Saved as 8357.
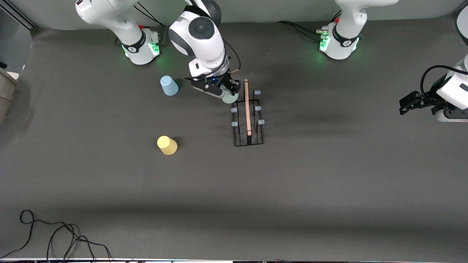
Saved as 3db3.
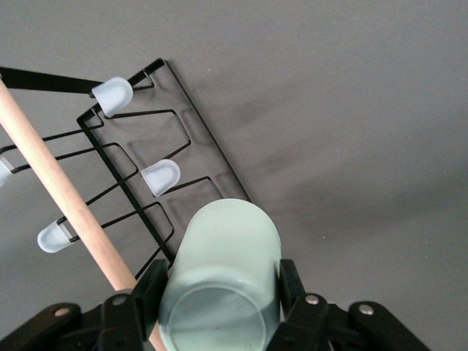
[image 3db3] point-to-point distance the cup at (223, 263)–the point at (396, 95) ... 290 millimeters
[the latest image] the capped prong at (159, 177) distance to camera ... 192 millimeters
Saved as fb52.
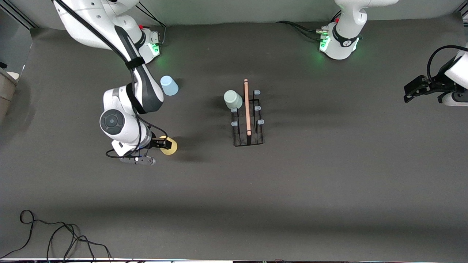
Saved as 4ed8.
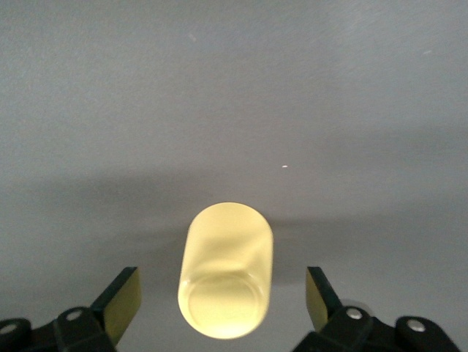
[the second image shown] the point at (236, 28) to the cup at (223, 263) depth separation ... 182 millimeters
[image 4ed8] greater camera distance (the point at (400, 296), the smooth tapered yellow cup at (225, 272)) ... The point at (400, 296)
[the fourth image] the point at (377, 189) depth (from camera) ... 245 millimeters
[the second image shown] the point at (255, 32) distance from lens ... 310 millimeters
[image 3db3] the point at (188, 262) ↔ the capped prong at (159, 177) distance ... 75 millimeters
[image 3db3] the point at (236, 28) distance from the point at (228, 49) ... 24 millimeters
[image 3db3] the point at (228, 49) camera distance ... 316 millimeters
